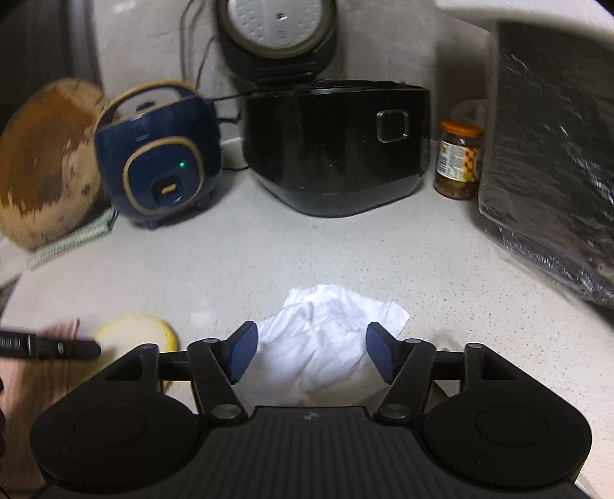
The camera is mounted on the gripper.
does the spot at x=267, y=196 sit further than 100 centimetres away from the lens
No.
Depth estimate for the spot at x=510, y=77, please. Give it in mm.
Approximately 192 millimetres.
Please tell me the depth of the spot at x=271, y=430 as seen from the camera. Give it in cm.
Approximately 5.1 centimetres.
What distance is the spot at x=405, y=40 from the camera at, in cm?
Approximately 41.1 centimetres.
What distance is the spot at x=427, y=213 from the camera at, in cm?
Approximately 37.8 centimetres.
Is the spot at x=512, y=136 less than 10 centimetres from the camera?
No.
